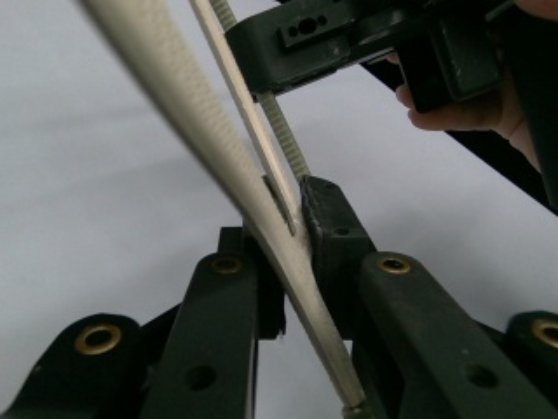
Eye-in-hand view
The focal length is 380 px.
Q1. How much depth separates the spot at pixel (236, 313) from the spot at pixel (530, 131) in centimeters? Format: JSON
A1. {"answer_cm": 9.4}

Q2. Let me know whether the spot at pixel (51, 124) is farther from the camera than 30 centimeters. Format: JSON
A2. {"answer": false}

Q3. Find the distance between the spot at pixel (51, 124) and the spot at pixel (530, 131). Use centimeters. Format: JSON
A3. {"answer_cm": 24.7}

Q4. what is distance of the spot at pixel (321, 217) to the camera
Use centimeters. Format: JSON
A4. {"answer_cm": 9.3}

Q5. what depth is the spot at pixel (510, 304) at
Use centimeters. Format: JSON
A5. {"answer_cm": 28.2}

